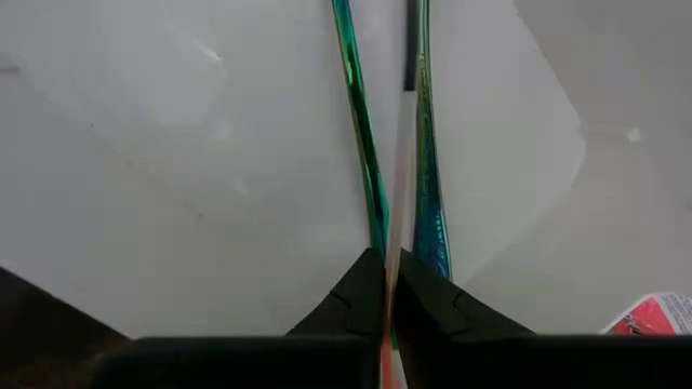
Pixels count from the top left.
Input: How far off is the thin flat packet near x=400, y=165 from whoever took this picture (cm)? Answer in JSON.
Output: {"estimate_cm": 11.8}
Input: How far off is the spot at pixel x=654, y=129 from whoever took this picture (cm)? Answer in JSON.
Output: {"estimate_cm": 14.1}
Input: How far off is the spot at pixel x=271, y=146 from whoever took this picture (cm)? Answer in JSON.
Output: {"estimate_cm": 11.0}
Input: How far off is the spot at pixel x=545, y=24 from whoever took this picture (cm)? Answer in JSON.
Output: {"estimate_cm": 11.3}
